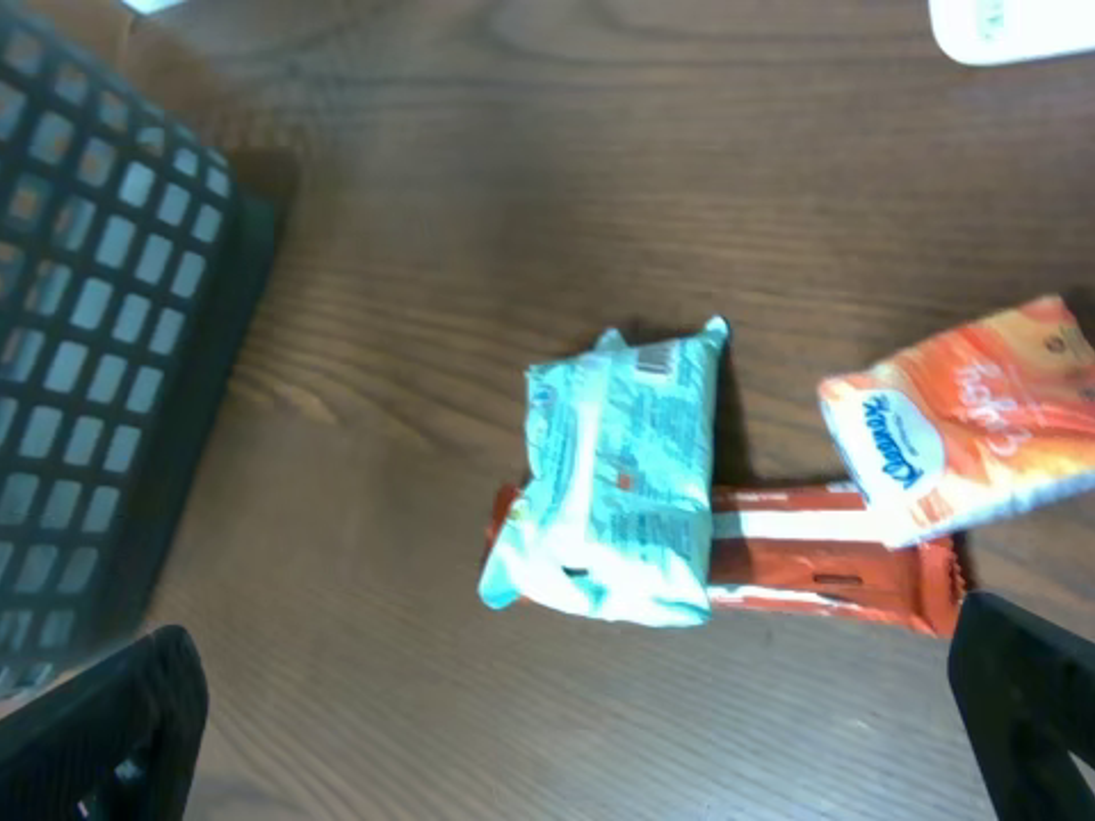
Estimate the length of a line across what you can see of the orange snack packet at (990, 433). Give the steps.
Real size ≈ 5.6 cm
Opposite edges: (953, 329), (1018, 511)
Size in pixels = √((1018 - 953)² + (511 - 329)²) = 193 px
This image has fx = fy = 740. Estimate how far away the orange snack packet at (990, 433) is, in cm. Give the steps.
Depth = focal length · real size / size in pixels = 740 · 5.6 / 193 = 21.5 cm
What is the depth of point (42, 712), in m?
0.067
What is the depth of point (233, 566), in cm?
42.5
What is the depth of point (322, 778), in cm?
34.7
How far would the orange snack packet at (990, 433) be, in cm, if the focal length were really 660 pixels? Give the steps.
Depth = focal length · real size / size in pixels = 660 · 5.6 / 193 = 19.2 cm
